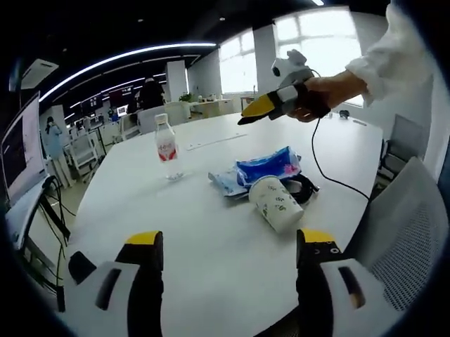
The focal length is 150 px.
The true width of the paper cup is 5 cm.
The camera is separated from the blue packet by 32 cm.
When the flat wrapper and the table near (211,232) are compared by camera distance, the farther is the flat wrapper.
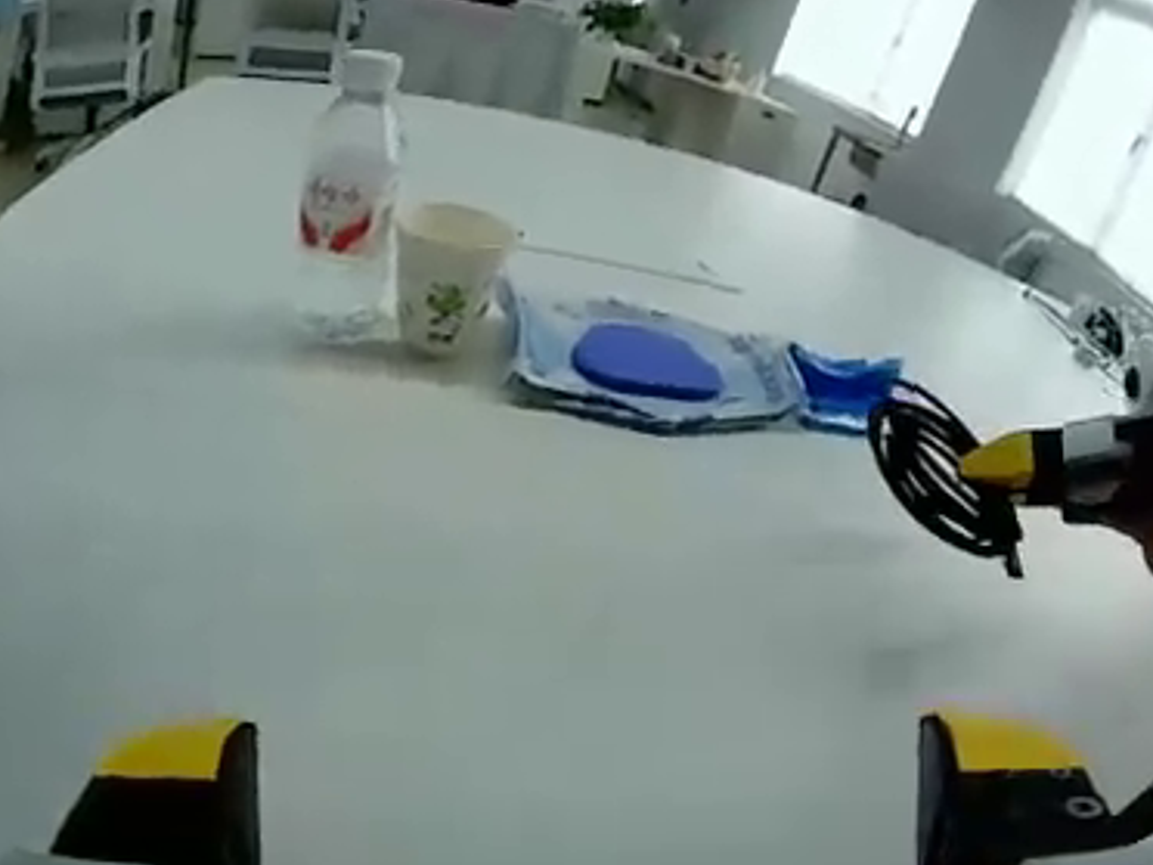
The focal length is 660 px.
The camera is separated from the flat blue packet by 44 cm.
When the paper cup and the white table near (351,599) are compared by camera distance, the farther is the paper cup.
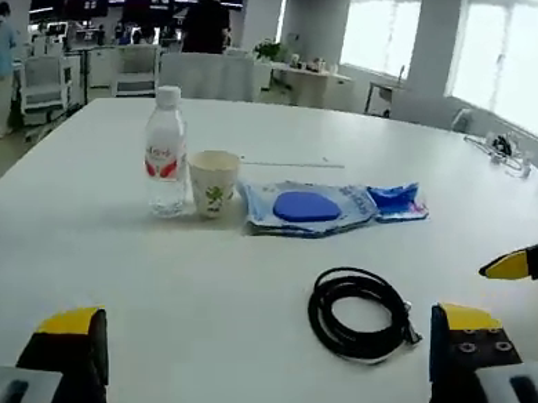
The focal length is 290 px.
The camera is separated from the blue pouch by 45 cm.
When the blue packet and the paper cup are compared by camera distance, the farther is the blue packet.
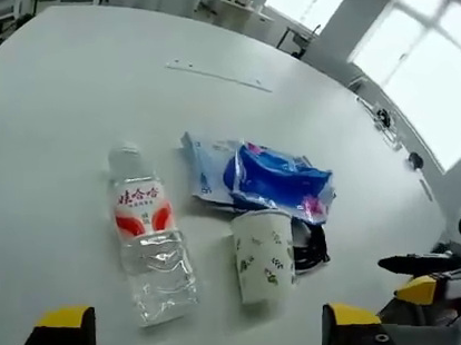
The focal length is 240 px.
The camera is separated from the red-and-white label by 18 cm.
